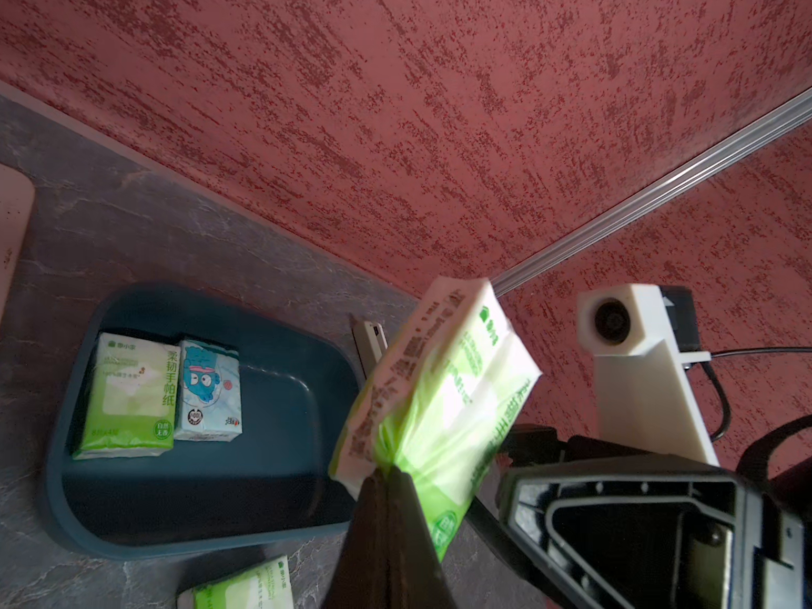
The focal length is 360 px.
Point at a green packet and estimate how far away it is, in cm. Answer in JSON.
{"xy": [437, 393], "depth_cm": 10.1}
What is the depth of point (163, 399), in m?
0.255
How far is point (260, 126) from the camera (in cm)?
42.1
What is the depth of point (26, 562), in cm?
19.3
